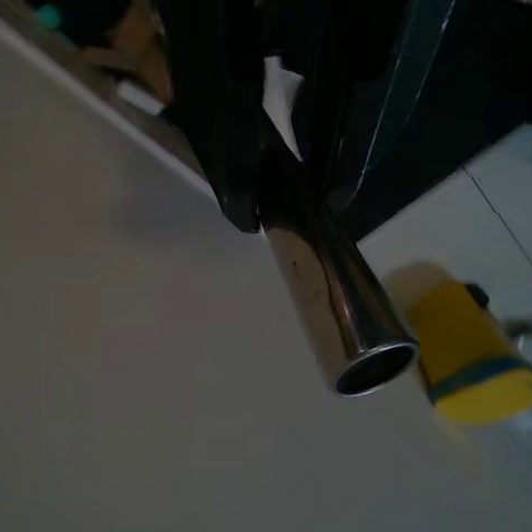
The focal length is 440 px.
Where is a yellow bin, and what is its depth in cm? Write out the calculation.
Pixel: (480, 379)
Edge pixels: (428, 395), (501, 334)
Size in pixels = sqrt((501 - 428)^2 + (395 - 334)^2) = 95 px
Physical size: about 19.4 cm
Depth = focal length * physical size / size in pixels = 440 * 19.4 / 95 = 89.9 cm
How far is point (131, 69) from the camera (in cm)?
62.4
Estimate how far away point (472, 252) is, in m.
0.96
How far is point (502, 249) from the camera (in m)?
0.96
